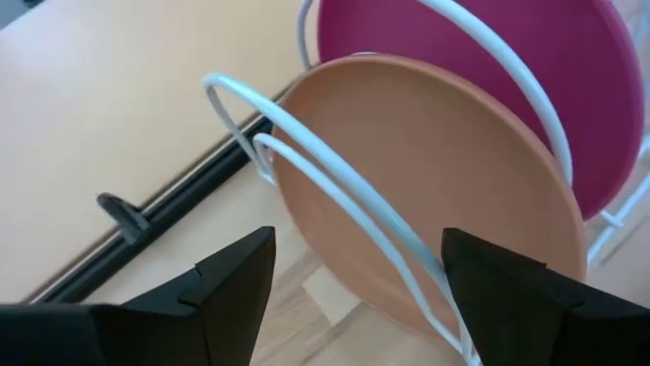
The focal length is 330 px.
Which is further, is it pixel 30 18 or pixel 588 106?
pixel 30 18

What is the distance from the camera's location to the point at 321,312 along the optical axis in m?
0.258

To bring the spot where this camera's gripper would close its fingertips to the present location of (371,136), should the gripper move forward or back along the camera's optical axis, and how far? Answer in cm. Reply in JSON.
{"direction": "forward", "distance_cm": 5.2}

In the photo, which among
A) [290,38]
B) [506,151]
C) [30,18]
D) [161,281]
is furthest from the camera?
[30,18]

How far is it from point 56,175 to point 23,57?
1.168 feet

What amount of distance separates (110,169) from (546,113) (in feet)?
1.464

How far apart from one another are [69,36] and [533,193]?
0.781 meters

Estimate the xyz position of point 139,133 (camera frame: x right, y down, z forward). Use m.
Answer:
(-0.241, -0.067, 0.417)

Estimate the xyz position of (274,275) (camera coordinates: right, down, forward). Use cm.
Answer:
(-4.6, 7.6, 28.3)

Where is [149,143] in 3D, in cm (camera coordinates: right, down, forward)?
(-22.0, -5.2, 40.3)

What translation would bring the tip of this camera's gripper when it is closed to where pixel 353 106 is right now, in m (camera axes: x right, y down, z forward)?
(0.002, -0.057, 0.047)

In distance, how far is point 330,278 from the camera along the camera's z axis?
0.880 ft

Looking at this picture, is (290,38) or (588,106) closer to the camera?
(588,106)

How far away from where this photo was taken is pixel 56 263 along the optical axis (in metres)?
0.347

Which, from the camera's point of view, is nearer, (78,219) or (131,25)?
(78,219)

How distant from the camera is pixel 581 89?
0.452ft

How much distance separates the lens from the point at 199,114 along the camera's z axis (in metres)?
0.405

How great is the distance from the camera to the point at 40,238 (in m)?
0.371

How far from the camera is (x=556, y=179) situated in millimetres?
113

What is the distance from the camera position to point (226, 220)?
31.8 centimetres

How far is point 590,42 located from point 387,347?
0.693ft

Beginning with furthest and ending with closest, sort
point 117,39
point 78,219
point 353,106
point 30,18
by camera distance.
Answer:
point 30,18 > point 117,39 > point 78,219 > point 353,106

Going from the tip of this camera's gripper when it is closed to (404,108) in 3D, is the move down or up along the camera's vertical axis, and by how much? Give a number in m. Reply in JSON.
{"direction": "up", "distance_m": 0.053}

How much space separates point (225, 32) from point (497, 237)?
0.471m

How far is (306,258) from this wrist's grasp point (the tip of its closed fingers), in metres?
0.180

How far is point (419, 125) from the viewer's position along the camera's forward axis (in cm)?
14.3

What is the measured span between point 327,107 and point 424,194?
6.4 cm
